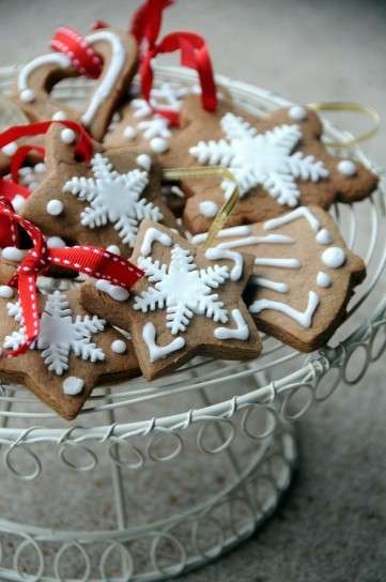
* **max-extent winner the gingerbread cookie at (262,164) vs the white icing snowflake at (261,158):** The gingerbread cookie.
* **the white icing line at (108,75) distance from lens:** 56.8 cm.
